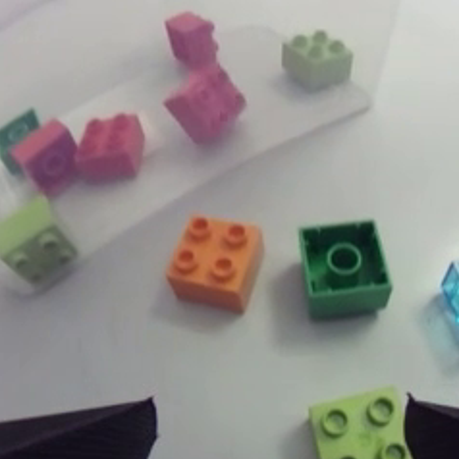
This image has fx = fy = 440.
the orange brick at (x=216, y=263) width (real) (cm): 3
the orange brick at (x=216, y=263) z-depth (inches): 7
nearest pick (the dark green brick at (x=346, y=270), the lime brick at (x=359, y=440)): lime brick
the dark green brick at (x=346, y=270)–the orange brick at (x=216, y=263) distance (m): 0.05
